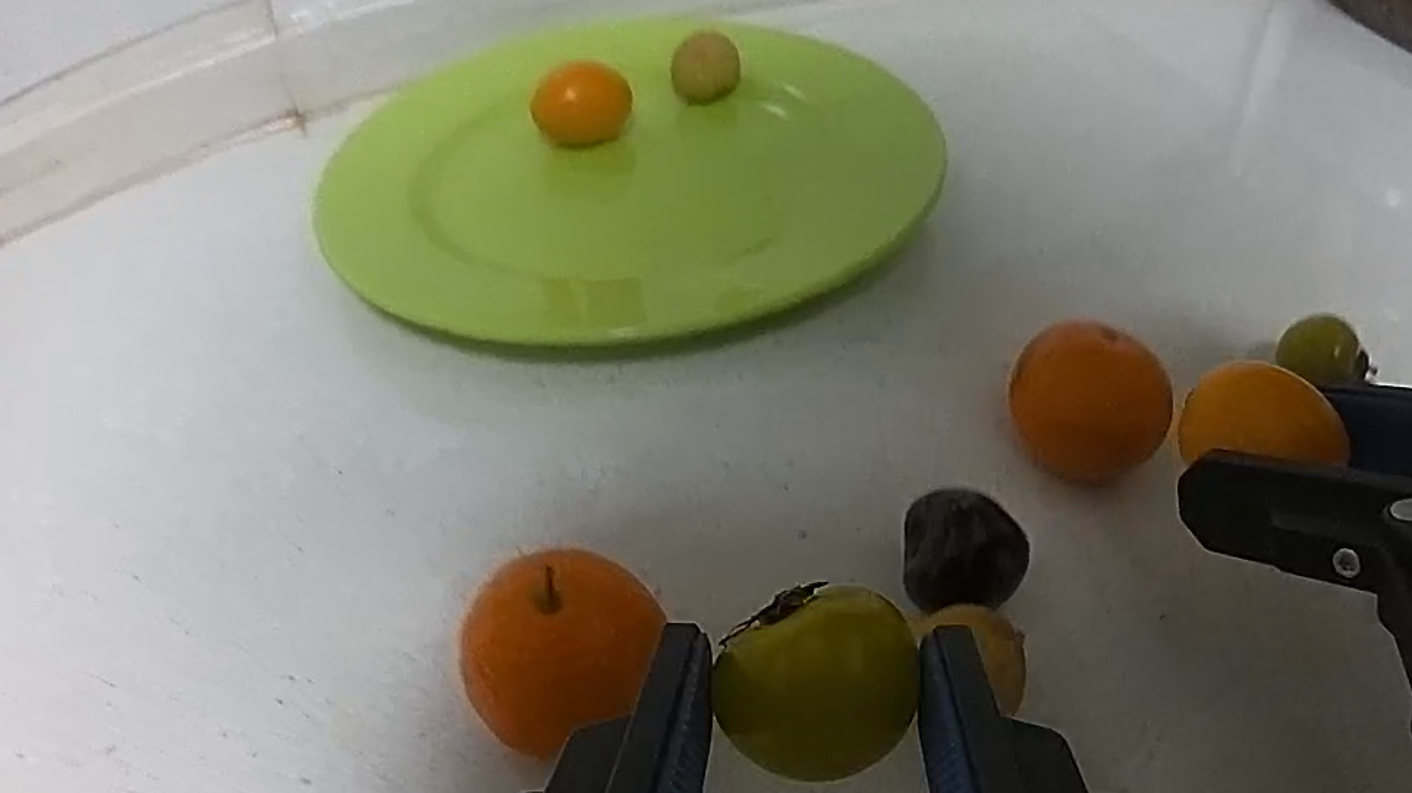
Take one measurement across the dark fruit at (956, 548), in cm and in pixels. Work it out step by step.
True size: about 2.7 cm
Edges: (904, 553), (1028, 542)
Size in the image = sqrt((1028 - 904)^2 + (553 - 542)^2) = 124 px
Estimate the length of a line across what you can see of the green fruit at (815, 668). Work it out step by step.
True size: about 2.6 cm
Edges: (815, 585), (815, 780)
Size in the image = 780 - 585 = 195 px
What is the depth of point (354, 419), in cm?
22.3
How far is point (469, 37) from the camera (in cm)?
37.1
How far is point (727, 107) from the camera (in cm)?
33.9
